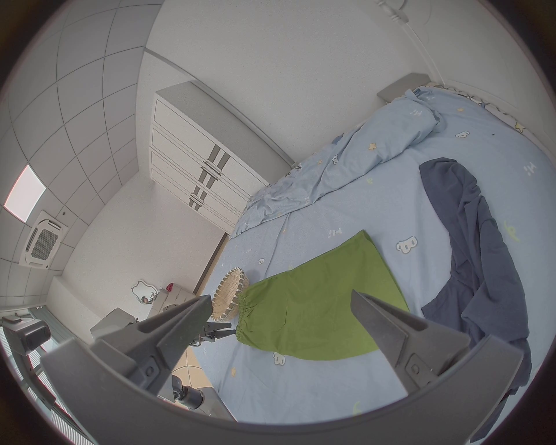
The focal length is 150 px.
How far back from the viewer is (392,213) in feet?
1.110

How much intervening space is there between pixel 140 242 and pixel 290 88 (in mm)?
3829

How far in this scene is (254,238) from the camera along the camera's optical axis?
991 millimetres

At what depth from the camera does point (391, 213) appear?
13.48 inches

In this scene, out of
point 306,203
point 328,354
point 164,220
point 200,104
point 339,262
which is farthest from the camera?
point 164,220

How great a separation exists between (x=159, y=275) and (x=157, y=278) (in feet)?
0.255

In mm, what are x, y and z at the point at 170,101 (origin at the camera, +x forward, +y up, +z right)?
(973, 1144, -1002)

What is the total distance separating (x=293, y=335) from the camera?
1.044 feet

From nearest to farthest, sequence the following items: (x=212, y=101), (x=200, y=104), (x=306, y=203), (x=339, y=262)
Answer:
(x=339, y=262)
(x=306, y=203)
(x=200, y=104)
(x=212, y=101)

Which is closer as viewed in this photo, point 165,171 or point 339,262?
point 339,262

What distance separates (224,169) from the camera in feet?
4.851

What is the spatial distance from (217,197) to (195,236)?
184.0 centimetres

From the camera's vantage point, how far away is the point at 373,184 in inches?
17.67

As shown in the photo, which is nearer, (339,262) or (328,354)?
(328,354)

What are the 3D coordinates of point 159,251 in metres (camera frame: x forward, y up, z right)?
(2.767, -0.611, -2.611)

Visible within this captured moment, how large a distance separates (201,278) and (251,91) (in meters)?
3.553

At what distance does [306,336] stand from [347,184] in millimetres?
545

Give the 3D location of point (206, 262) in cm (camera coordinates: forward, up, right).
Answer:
(325.6, -90.2, -164.3)

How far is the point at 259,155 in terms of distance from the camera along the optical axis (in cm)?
149.7

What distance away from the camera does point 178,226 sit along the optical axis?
120.90 inches

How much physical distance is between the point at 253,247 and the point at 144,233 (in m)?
3.307

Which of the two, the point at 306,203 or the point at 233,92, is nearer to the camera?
the point at 306,203

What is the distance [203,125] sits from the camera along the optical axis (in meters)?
1.149
